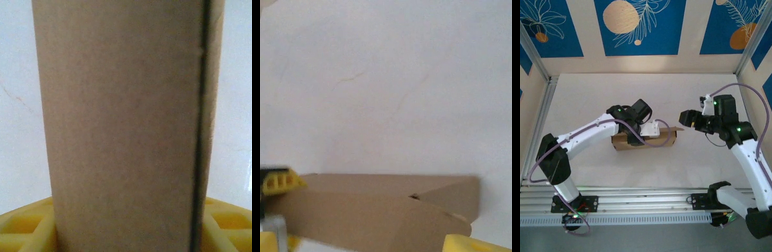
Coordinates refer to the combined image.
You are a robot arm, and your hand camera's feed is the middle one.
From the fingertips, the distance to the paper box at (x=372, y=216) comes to 0.083 m.
